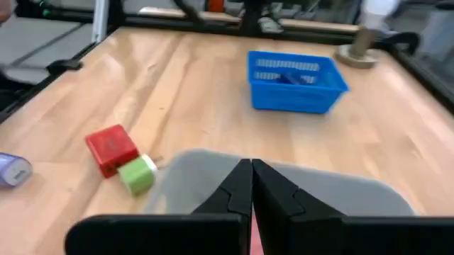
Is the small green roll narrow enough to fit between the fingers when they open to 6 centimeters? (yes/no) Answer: Yes
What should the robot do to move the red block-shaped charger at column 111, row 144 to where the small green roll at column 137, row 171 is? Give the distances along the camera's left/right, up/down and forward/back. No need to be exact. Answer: Right: 4 centimeters, then down: 3 centimeters, then back: 3 centimeters
